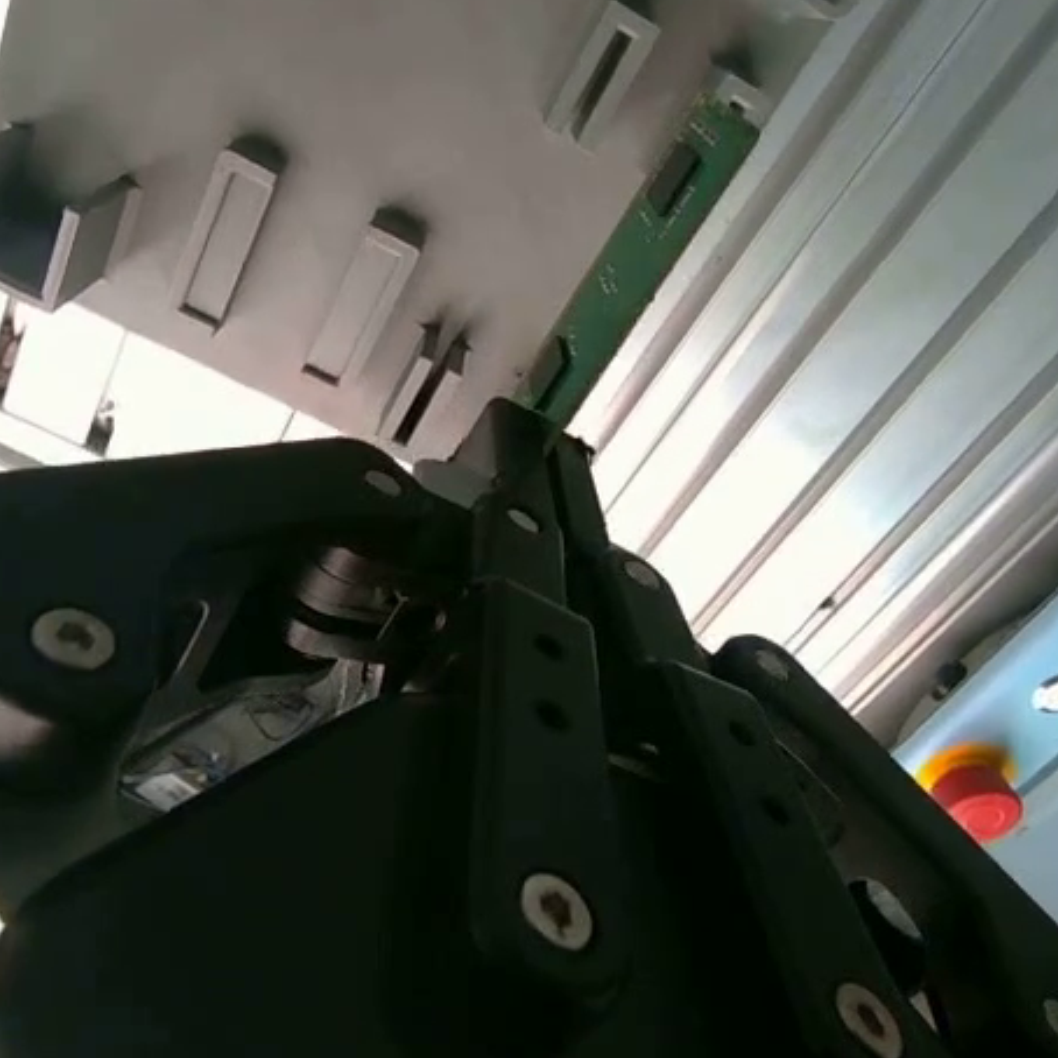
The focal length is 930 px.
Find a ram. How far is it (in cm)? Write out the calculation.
Location: (644, 243)
Edges: (610, 238), (667, 275)
Size in the image = sqrt((667 - 610)^2 + (275 - 238)^2) = 68 px
True size ≈ 1.3 cm
Distance from the camera = focal length * true size / size in the image = 930 * 1.3 / 68 = 17.8 cm
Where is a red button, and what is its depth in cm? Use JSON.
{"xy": [970, 784], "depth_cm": 33.8}
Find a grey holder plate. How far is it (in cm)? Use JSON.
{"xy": [378, 103], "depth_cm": 27.1}
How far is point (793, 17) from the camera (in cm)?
25.5
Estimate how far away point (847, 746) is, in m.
0.114
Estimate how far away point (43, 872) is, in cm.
6.7
